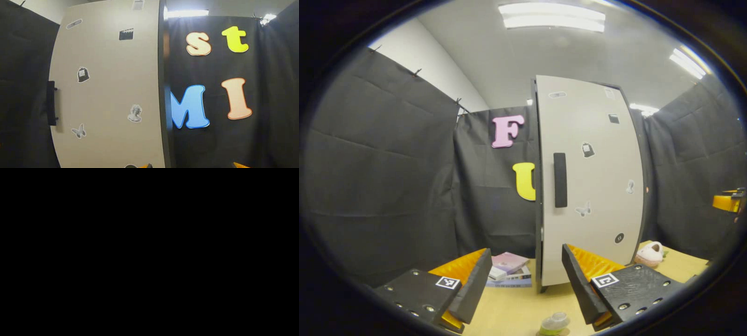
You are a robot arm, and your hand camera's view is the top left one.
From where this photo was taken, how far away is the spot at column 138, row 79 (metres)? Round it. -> 0.13 metres.
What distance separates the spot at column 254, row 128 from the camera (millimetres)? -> Roughly 245 millimetres from the viewpoint.
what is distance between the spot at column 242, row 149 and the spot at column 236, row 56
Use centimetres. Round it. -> Roughly 23 centimetres in a straight line.
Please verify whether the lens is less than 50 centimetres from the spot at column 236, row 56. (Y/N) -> Y
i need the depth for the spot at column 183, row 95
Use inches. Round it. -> About 12 inches.
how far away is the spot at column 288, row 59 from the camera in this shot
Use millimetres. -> About 209 millimetres.
